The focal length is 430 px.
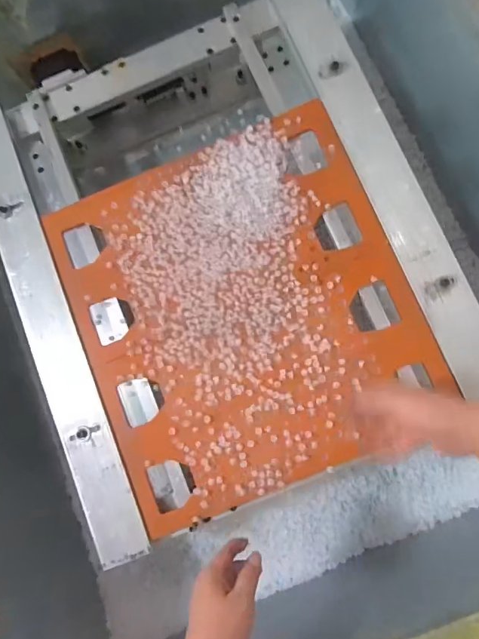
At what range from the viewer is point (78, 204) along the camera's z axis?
62.7cm

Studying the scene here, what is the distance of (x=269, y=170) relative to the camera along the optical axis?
585 mm

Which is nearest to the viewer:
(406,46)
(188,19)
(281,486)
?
(281,486)

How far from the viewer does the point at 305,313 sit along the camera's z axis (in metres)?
0.560

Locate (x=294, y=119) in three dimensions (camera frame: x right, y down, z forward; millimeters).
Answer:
(77, -280, 593)

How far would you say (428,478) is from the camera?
2.131 ft

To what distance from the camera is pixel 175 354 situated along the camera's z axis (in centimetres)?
57.2

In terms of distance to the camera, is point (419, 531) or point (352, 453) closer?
point (352, 453)

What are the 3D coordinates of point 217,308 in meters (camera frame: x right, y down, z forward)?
(-0.029, -0.015, 0.574)

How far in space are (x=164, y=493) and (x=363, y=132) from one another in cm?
56.0

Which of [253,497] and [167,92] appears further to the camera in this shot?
[167,92]

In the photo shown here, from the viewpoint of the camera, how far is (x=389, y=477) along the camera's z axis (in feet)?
2.171

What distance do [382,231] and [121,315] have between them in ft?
1.226

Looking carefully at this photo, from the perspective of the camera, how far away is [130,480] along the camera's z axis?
55.6 centimetres

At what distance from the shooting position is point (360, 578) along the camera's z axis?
1.882ft

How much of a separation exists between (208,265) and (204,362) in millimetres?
131

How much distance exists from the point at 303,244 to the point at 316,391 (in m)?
0.198

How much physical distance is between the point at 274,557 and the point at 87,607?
29.3 cm

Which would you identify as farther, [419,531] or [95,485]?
[419,531]

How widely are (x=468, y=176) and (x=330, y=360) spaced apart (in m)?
0.346

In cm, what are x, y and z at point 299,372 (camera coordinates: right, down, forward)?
(7.8, 6.9, 55.2)

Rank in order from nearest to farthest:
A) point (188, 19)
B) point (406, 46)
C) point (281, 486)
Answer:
point (281, 486), point (406, 46), point (188, 19)

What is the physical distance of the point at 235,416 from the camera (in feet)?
1.816
